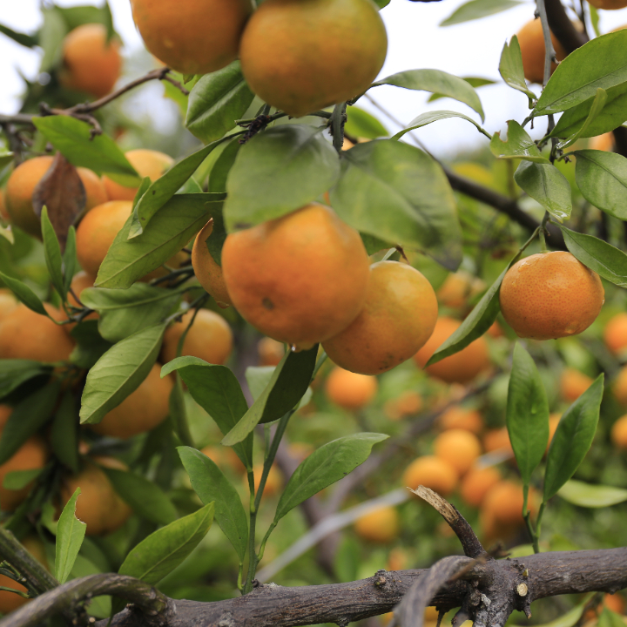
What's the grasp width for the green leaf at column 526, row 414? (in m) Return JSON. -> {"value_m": 0.025}
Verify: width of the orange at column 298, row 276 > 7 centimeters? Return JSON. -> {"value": false}
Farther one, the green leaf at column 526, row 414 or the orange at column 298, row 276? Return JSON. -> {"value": "green leaf"}
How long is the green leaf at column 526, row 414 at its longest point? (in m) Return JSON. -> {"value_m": 0.084}
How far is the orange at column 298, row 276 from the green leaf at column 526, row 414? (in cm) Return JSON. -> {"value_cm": 22.7}
